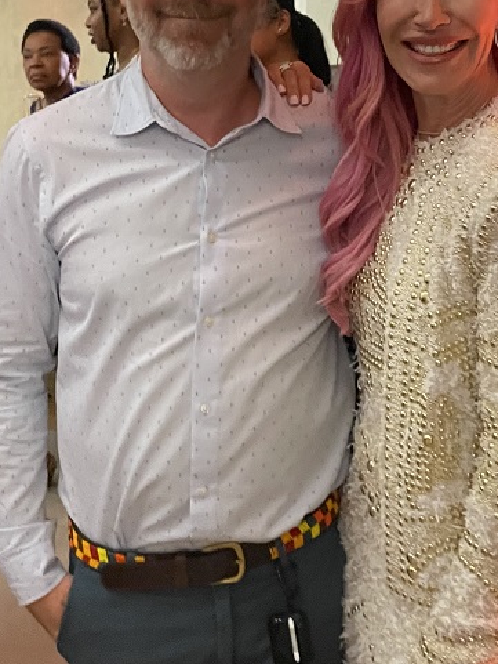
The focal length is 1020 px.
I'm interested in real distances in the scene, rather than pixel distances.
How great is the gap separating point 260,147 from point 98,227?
0.24 m

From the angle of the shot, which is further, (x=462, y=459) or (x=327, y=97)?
(x=327, y=97)

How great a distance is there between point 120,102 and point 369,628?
772 millimetres

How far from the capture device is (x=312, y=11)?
1134 centimetres

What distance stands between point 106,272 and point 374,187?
362mm

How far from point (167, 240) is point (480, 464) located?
1.57ft

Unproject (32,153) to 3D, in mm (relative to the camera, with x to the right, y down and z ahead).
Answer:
(-283, -234, 1339)

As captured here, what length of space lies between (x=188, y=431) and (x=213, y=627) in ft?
0.88

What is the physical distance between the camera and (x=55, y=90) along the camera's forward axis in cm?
409

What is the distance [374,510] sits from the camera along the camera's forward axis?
134 centimetres

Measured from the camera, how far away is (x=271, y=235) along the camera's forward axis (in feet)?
4.34

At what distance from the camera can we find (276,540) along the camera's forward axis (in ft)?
4.45

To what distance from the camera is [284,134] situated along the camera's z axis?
54.0 inches

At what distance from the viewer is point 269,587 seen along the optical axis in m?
1.37

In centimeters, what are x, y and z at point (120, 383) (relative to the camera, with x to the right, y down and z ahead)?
(-16, 6, 133)

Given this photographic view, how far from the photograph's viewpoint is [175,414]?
4.30 feet

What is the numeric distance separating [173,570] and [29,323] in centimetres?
38

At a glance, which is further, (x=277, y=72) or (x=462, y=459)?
(x=277, y=72)

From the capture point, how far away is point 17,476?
4.77 feet

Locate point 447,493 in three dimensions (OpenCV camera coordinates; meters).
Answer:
(0.25, 0.20, 1.26)
